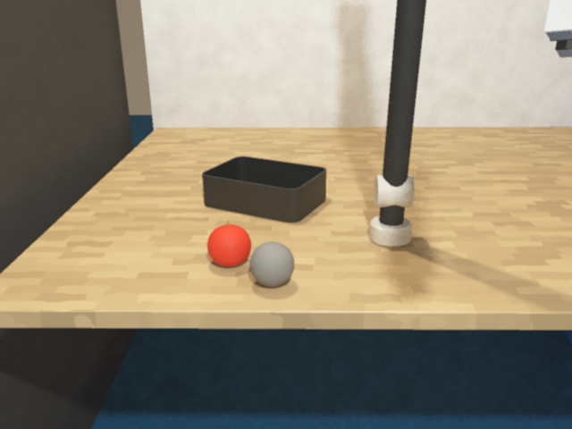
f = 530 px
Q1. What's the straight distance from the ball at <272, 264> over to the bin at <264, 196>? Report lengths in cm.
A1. approx. 29 cm

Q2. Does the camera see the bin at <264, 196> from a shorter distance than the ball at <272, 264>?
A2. nope

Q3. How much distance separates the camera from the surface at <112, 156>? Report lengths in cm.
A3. approx. 162 cm

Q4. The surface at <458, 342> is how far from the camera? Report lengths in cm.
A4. approx. 180 cm

